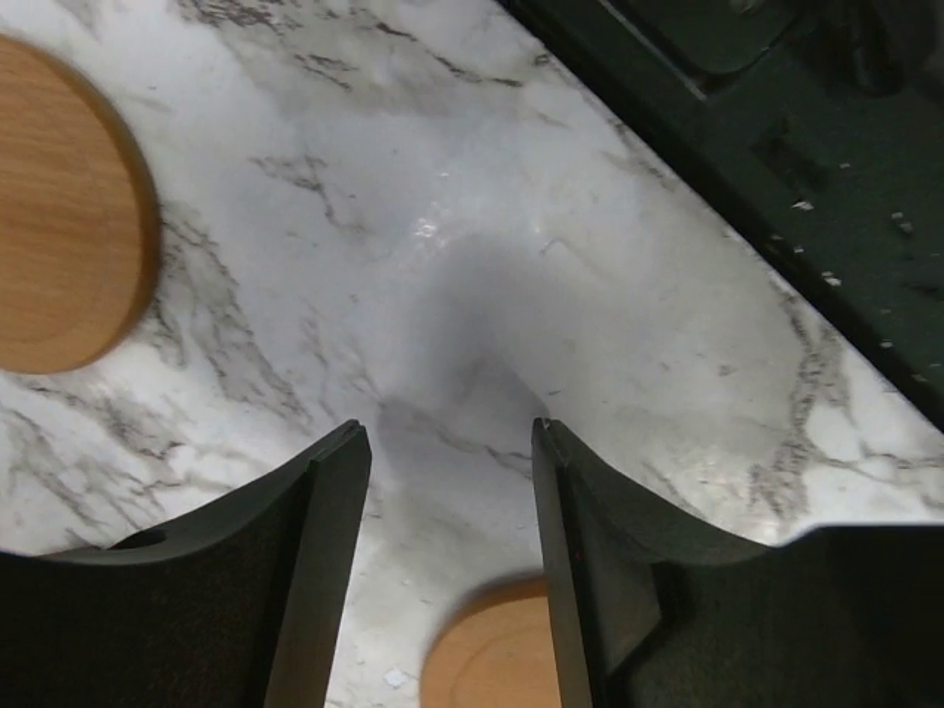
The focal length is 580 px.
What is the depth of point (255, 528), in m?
0.080
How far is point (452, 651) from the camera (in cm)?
17.1
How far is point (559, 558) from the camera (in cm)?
10.5
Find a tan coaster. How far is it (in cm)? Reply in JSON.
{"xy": [80, 229], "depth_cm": 15.4}
